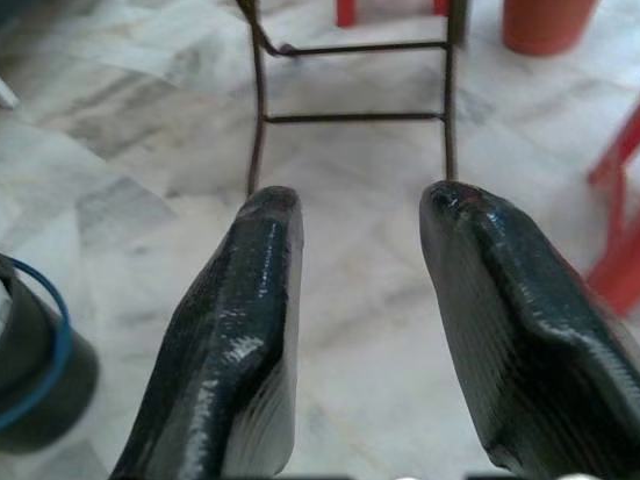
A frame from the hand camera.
| viewer distance to point (524,250) (centimeters) | 7 |
| point (397,427)/point (509,259) closer to camera | point (509,259) |
| point (368,330) depth (centimeters) | 86 |
| depth reading for point (488,233) (centimeters) | 7 |
| point (241,226) observed depth (centimeters) | 7 |
